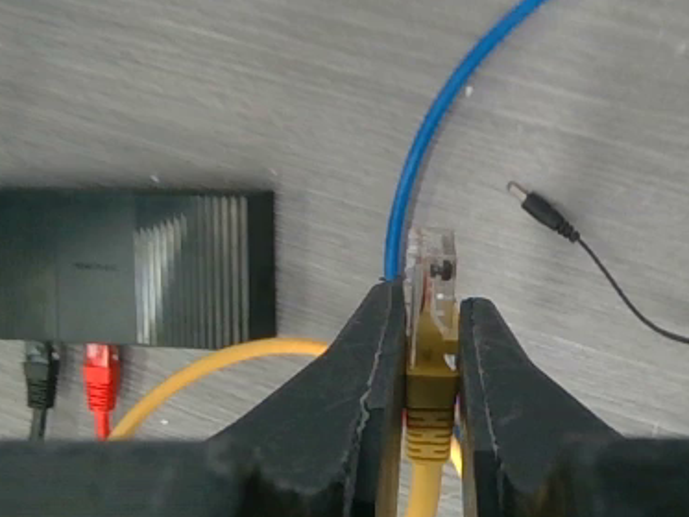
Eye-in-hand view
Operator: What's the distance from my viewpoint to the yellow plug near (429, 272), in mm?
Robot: 126 millimetres
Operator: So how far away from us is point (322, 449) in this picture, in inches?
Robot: 3.1 inches
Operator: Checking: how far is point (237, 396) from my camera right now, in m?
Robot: 0.373 metres
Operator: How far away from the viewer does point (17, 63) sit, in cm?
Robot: 38.2 centimetres
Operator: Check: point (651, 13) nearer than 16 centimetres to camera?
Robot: Nope
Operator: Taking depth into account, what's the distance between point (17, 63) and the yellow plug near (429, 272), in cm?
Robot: 31.7 centimetres
